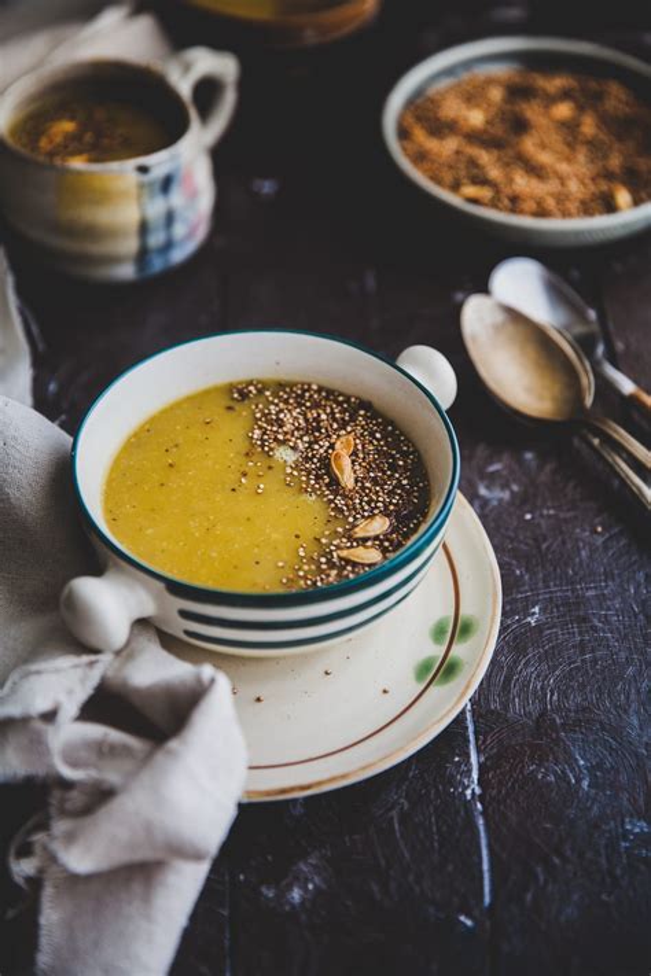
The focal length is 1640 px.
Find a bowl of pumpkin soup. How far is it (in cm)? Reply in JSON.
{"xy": [261, 492], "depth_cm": 55.5}
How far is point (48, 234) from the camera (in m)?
0.689
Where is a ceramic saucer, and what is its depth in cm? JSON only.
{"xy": [371, 677], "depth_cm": 54.0}
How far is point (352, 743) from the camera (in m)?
0.518
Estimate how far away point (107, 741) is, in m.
0.498
